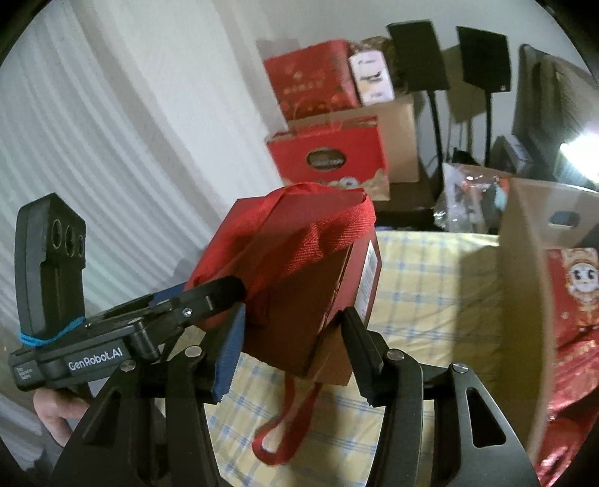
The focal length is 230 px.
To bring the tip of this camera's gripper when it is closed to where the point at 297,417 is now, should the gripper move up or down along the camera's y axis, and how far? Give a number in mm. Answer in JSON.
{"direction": "down", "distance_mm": 154}

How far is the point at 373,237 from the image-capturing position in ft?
0.538

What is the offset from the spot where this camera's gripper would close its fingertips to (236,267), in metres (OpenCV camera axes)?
(-0.038, -0.024, 0.018)

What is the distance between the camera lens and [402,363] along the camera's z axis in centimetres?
6.7

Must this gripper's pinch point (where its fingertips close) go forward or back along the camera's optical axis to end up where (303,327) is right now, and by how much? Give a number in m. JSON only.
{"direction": "back", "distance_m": 0.021}

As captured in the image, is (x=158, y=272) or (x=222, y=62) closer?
(x=222, y=62)

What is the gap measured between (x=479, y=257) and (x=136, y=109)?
59.9cm

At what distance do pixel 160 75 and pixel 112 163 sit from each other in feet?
0.609

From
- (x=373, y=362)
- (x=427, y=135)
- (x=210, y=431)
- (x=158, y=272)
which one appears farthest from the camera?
(x=427, y=135)

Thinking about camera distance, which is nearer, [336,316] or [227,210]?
[336,316]

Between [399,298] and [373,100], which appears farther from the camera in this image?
[373,100]

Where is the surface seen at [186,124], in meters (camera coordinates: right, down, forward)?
(-0.195, -0.227, 0.345)

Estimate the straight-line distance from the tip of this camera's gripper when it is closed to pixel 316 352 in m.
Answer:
0.032

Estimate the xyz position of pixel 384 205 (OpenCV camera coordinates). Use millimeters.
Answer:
(270, -127, 635)

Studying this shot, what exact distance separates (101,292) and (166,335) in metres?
0.481

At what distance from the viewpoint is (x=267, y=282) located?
12.7 centimetres

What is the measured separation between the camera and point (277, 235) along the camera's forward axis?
0.147 metres

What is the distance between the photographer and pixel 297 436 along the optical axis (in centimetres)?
19.5

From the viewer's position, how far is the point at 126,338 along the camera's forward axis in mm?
69

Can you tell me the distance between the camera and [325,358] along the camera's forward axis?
4.40 inches

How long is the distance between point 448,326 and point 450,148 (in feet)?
3.030

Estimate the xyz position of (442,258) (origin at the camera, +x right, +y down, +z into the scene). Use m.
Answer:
(0.208, 0.013, 0.274)

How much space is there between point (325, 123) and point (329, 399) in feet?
2.083

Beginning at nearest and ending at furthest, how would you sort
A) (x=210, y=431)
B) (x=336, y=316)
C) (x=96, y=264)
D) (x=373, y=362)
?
(x=373, y=362), (x=336, y=316), (x=210, y=431), (x=96, y=264)

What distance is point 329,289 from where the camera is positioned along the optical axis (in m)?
0.114

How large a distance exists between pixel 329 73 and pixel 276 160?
30.5cm

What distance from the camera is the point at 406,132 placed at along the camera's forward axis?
0.530 meters
